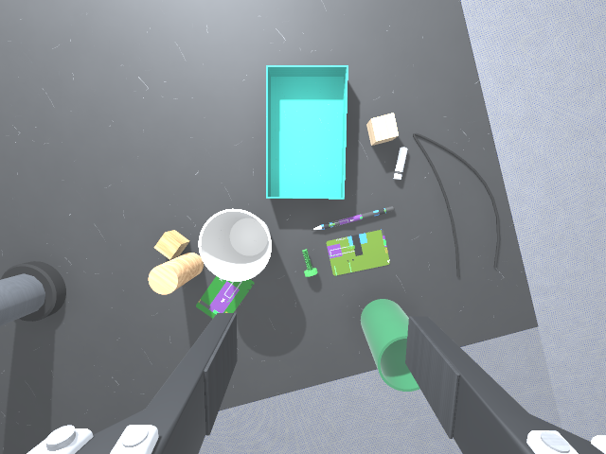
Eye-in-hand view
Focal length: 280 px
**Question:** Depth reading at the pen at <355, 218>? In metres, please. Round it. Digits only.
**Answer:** 0.40

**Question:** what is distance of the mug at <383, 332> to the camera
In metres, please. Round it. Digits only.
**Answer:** 0.33

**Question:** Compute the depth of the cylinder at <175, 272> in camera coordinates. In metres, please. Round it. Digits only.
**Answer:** 0.35

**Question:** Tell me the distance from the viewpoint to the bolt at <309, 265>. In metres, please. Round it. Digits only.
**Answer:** 0.41

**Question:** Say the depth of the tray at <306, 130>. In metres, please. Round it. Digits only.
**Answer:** 0.40

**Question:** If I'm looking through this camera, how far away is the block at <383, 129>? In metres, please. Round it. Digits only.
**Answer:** 0.37

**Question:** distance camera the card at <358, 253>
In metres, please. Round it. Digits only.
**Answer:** 0.42

